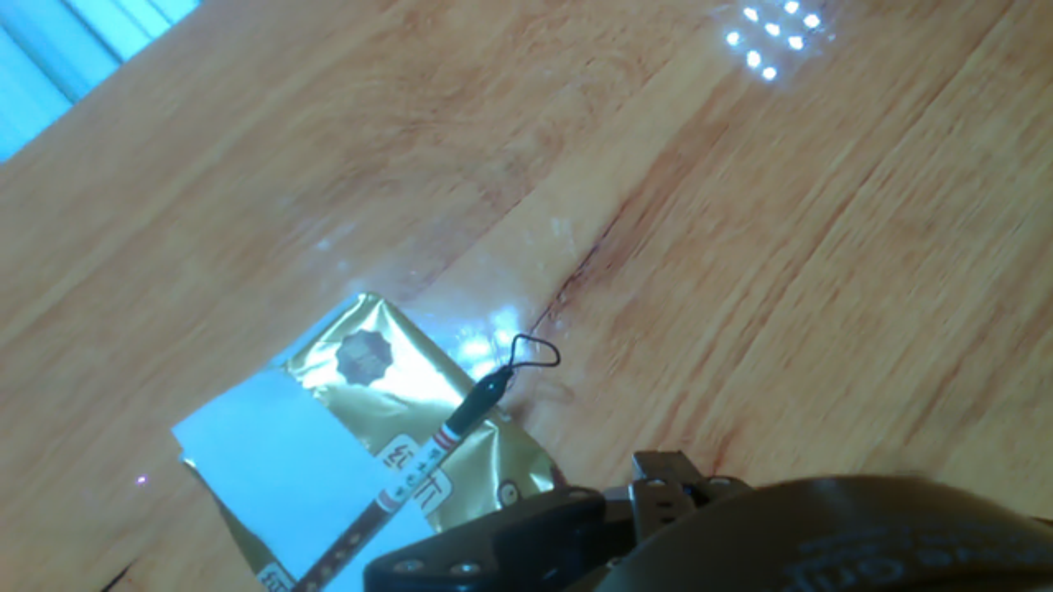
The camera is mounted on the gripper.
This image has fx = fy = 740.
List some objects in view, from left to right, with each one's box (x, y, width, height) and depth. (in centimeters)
- gold foil packet: [217, 293, 344, 297]; 25.6 cm
- patterned stick with loop: [293, 334, 268, 258]; 24.5 cm

